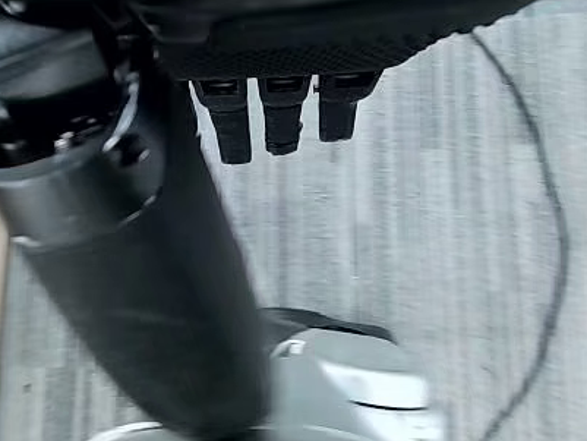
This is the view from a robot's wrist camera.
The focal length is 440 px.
**From where the camera is, is the surface at x=435, y=153 the more distant one compared to the surface at x=131, y=142?
(A) No
(B) Yes**
B

**What is the true 3D distance from the surface at x=435, y=153 to the surface at x=426, y=320?
(A) 563 mm
(B) 207 mm
(C) 341 mm**
B

**the depth at the surface at x=110, y=117?
(A) 59 mm
(B) 111 mm**
A

**From the viewpoint of this shot, is the surface at x=584, y=138 under 310 mm away?
(A) Yes
(B) No**
B

**Is it more than 1000 mm from the camera to the surface at x=12, y=427?
(A) Yes
(B) No**
B

**From the camera, how far is the surface at x=161, y=431?
(A) 135 mm
(B) 262 mm
(C) 70 mm
(D) 507 mm**
A

**How far away does the surface at x=426, y=320 sit from the point where this was shot?
(A) 5968 mm
(B) 566 mm
(C) 2721 mm
(D) 1241 mm**
B

**Not the pixel distance, the real one: how far is the surface at x=131, y=142 from the surface at x=161, y=431?
(A) 109 mm
(B) 53 mm
(C) 224 mm
(D) 464 mm**
A

